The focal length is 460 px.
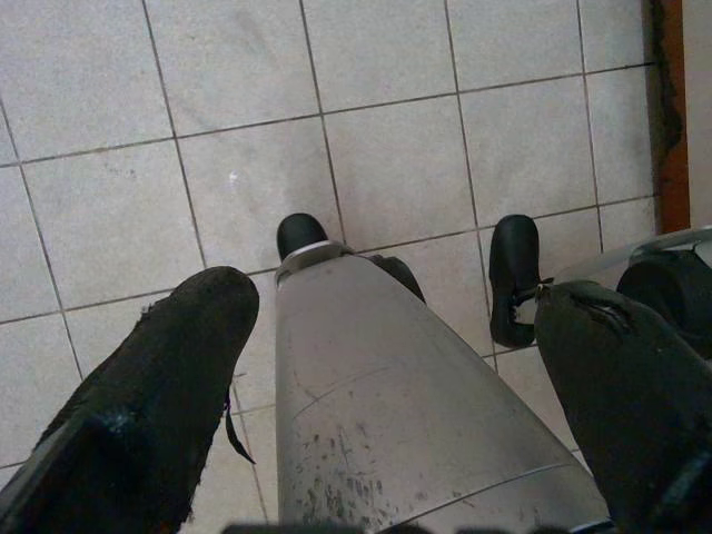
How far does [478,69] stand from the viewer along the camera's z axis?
0.608 metres

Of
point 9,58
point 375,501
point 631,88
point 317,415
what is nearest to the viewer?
point 375,501

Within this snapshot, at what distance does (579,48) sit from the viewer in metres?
0.622

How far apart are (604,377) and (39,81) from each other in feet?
2.239

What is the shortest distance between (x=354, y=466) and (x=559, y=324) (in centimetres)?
5.8

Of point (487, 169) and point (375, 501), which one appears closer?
point (375, 501)

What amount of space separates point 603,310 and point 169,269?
23.53 inches

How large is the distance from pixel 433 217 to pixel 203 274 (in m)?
0.560

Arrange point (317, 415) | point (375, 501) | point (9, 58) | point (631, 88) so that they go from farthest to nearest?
point (631, 88)
point (9, 58)
point (317, 415)
point (375, 501)

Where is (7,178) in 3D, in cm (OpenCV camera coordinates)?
(-43.7, -11.2, 55.3)

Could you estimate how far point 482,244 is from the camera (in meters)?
0.657

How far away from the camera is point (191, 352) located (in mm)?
73

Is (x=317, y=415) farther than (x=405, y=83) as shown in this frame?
No

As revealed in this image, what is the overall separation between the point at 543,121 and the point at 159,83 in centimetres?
51.8

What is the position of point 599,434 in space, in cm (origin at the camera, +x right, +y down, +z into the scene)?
(4.2, 2.9, 7.8)

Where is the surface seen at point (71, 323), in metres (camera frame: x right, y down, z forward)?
(-0.384, 0.072, 0.596)

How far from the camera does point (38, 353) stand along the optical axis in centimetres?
59.6

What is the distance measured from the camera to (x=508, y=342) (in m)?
0.659

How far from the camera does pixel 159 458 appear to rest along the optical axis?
6.4 centimetres

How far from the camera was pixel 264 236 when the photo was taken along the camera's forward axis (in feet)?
1.988

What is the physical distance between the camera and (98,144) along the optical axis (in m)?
0.562

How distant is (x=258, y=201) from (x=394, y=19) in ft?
0.982
